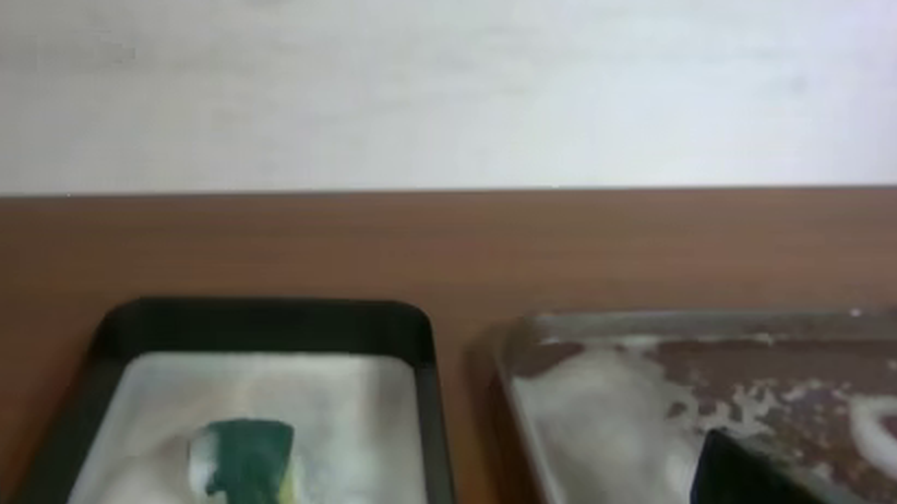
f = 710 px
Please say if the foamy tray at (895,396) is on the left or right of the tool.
right
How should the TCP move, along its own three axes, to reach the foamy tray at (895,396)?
right by 31.6 centimeters, down by 19.7 centimeters, forward by 25.1 centimeters
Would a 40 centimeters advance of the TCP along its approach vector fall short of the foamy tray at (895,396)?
no
